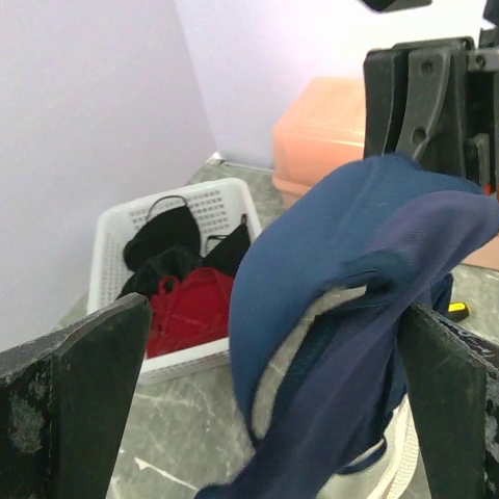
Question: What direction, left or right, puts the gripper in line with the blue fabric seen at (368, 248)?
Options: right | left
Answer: right

